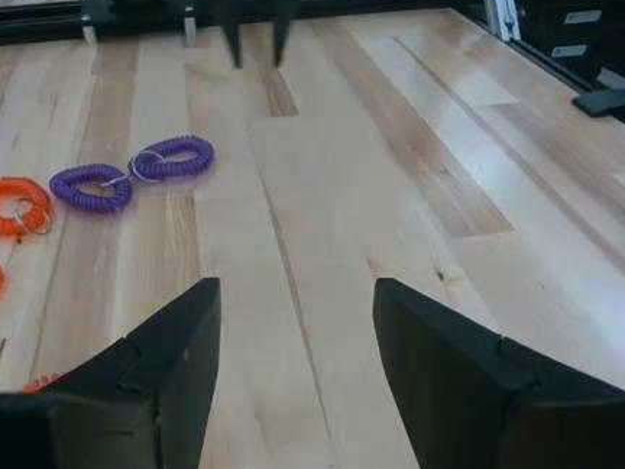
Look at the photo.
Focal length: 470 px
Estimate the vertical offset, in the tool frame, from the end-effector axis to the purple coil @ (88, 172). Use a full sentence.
The gripper's vertical error to the purple coil @ (88, 172), expressed in its own frame, is 22mm down.

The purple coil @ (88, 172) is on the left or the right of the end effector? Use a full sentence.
Relative to the end effector, the purple coil @ (88, 172) falls on the left.

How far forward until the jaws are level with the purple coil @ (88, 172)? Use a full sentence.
Depth-wise, along the approach, the purple coil @ (88, 172) lies in front of the fingers by 207mm.

